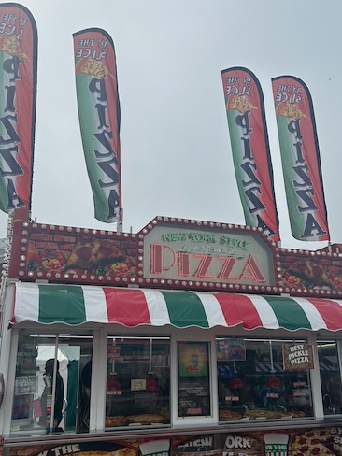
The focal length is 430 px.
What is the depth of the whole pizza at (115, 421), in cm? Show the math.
Edges: (105, 421), (126, 420)
Actual span ≈ 37.0 cm
Span in pixels = √((126 - 105)² + (421 - 420)²) = 21 px
Distance = focal length × actual span / span in pixels = 430 × 37.0 / 21 = 757.6 cm
